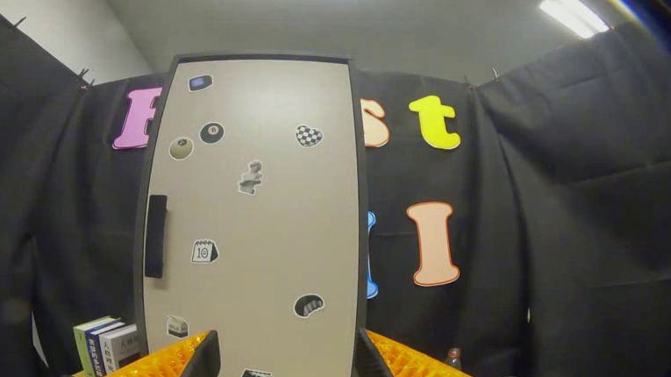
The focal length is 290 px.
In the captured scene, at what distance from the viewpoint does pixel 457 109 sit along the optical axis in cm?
114.9

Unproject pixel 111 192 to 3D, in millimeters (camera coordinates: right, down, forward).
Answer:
(-827, -11, 841)

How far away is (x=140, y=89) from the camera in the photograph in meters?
1.006

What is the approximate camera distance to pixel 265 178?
1.484ft

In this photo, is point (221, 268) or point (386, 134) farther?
point (386, 134)

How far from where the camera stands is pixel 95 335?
1.142 ft

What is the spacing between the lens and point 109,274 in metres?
0.725

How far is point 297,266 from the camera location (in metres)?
0.423

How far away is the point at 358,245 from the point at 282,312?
6.67 inches

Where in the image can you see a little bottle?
[453, 356]

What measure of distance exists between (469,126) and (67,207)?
1691mm

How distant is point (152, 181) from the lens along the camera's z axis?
41.7 centimetres

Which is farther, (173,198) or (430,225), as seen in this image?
(430,225)

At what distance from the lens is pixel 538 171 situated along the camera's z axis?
825 millimetres

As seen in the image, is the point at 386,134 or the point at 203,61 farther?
the point at 386,134

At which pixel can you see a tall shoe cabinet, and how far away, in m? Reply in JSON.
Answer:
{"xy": [253, 237], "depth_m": 0.423}

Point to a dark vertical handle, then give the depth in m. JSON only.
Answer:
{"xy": [155, 236], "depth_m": 0.382}

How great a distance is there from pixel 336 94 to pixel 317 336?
487 mm

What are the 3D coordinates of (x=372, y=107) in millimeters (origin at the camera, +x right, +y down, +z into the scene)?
(158, -384, 1141)

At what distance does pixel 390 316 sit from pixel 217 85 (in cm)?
93.2
